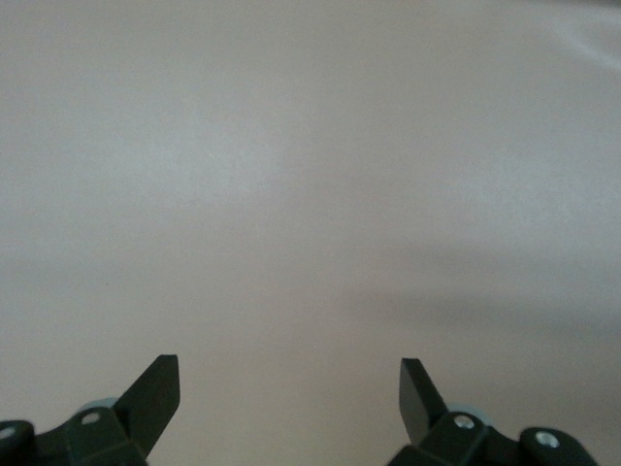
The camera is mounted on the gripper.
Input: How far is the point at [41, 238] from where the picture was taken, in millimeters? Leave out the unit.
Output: 604
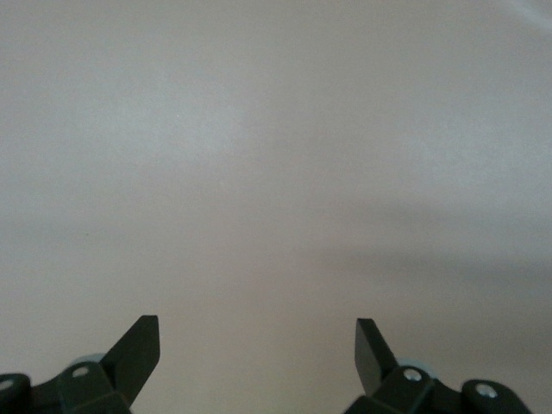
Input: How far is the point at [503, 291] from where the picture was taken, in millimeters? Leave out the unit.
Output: 587
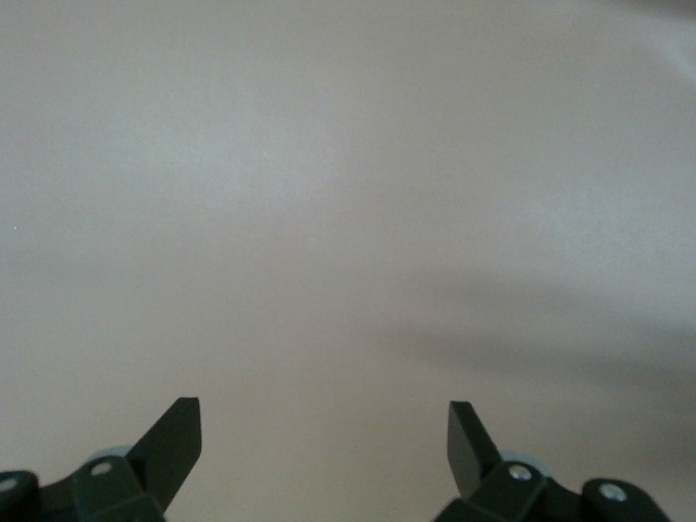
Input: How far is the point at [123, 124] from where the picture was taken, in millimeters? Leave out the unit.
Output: 591
